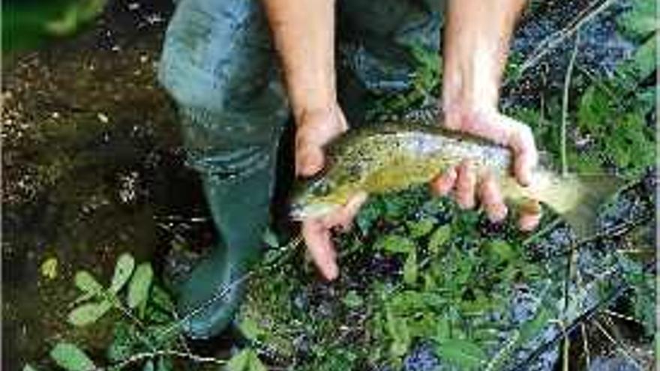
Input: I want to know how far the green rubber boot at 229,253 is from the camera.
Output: It's about 239.1 centimetres away.
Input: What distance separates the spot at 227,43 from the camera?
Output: 214.8 centimetres, roughly.
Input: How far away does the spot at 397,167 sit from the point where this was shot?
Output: Close to 193.1 centimetres.
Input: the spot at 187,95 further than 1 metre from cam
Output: yes
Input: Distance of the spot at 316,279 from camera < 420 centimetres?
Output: yes
